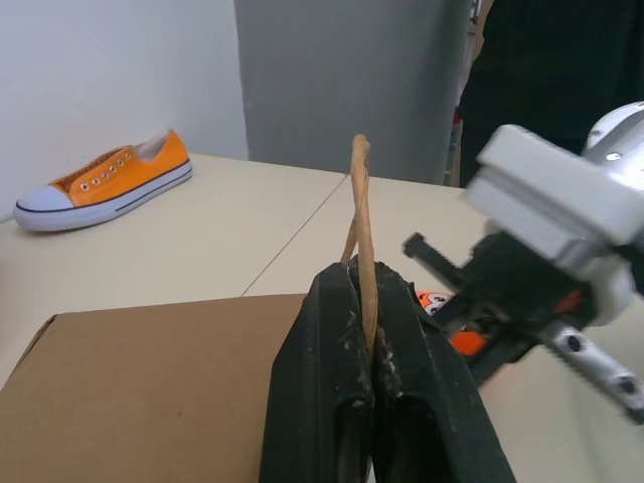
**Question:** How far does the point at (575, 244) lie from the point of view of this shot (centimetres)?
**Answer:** I'd estimate 10.8cm.

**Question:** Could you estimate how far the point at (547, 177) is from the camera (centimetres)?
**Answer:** 10.9cm or so.

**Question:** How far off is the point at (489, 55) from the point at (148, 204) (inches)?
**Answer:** It comes to 27.9in.

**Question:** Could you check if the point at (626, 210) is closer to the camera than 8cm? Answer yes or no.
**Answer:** no

